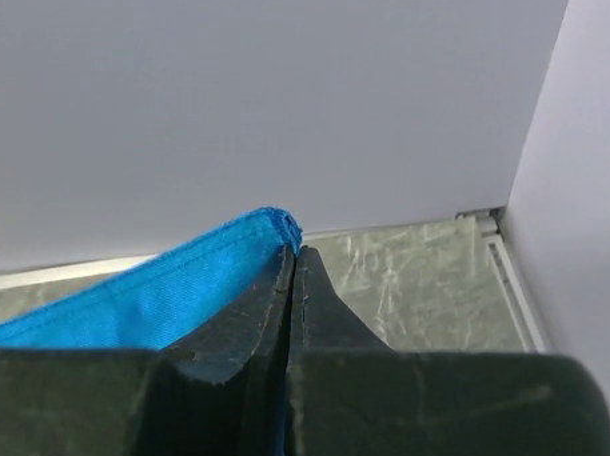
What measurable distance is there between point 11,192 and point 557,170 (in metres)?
0.58

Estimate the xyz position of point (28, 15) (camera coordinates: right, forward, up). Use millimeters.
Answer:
(-219, 407, 169)

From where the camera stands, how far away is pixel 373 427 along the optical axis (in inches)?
1.25

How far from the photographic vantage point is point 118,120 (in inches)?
19.88

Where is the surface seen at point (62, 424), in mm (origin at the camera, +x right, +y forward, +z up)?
(-15, 32, -12)

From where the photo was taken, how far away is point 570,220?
0.50m

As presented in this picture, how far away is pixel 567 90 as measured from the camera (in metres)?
0.46

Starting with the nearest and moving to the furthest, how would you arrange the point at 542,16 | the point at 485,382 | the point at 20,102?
the point at 485,382 < the point at 542,16 < the point at 20,102

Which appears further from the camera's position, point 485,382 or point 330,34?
point 330,34

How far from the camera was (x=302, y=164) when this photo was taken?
0.58m

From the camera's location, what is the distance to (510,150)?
0.58 m

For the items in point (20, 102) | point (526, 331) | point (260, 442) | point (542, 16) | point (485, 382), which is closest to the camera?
point (485, 382)

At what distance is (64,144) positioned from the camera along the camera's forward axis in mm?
526

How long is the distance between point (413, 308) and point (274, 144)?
0.25 m

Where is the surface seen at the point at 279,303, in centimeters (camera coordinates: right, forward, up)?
(-0.5, 10.3, -1.4)

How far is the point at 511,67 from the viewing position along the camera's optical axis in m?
0.48

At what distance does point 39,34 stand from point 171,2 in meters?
0.11

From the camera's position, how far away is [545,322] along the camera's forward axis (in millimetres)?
600

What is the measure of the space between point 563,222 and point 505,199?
143mm

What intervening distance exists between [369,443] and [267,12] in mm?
434

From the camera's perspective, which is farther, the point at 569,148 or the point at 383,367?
the point at 569,148

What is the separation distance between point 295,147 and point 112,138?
18.5 centimetres

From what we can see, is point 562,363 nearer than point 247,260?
Yes
